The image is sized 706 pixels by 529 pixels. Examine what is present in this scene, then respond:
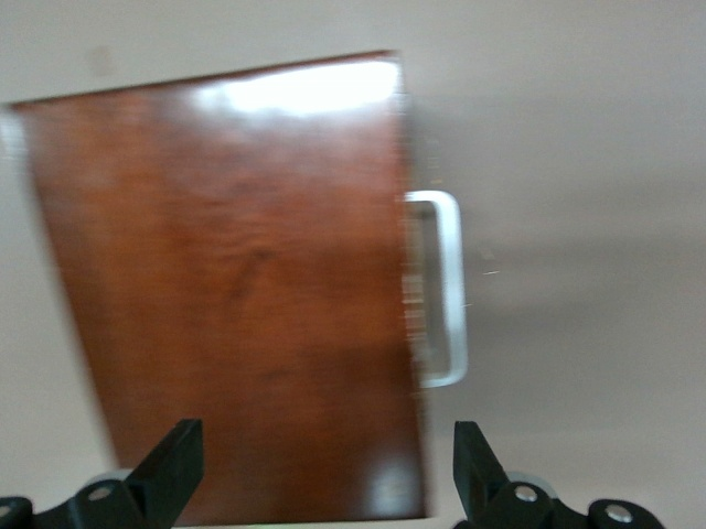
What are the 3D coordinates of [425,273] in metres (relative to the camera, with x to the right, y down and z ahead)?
(0.080, 0.005, 0.499)

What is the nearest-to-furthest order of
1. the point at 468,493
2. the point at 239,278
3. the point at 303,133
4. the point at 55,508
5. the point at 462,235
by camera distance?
the point at 55,508, the point at 468,493, the point at 303,133, the point at 239,278, the point at 462,235

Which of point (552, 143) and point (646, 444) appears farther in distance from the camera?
point (646, 444)

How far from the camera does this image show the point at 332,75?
0.845ft

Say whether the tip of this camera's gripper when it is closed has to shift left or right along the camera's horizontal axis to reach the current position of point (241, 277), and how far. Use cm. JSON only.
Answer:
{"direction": "left", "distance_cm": 6.9}

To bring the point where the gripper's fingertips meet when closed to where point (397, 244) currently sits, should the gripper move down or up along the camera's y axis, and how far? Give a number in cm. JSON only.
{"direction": "up", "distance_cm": 7.9}

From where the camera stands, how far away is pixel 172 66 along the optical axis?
1.522 feet

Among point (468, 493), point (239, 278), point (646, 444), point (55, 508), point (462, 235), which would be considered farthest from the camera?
point (646, 444)

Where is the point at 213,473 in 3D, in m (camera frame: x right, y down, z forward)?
(-0.114, 0.163, 0.340)

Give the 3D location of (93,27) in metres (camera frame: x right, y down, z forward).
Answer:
(-0.286, -0.263, 0.460)

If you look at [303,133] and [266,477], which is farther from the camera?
[266,477]

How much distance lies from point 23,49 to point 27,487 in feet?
1.986

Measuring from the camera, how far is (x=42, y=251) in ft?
1.763

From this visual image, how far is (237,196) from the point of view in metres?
0.280

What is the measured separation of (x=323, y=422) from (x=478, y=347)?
263 millimetres

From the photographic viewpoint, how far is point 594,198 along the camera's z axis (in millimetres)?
461

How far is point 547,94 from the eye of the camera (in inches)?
17.27

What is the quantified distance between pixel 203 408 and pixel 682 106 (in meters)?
0.534

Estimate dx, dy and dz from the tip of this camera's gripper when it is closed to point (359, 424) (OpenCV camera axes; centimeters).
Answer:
(1.2, 5.3, 15.2)

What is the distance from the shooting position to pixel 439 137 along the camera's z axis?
0.459m

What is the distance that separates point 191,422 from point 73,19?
516 mm

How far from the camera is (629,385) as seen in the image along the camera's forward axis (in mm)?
513

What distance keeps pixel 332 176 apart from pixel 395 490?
24.1 cm

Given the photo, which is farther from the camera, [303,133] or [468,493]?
[303,133]

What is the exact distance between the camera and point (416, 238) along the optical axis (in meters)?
0.489

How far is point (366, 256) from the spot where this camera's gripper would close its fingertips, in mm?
139

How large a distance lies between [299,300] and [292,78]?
0.467 ft
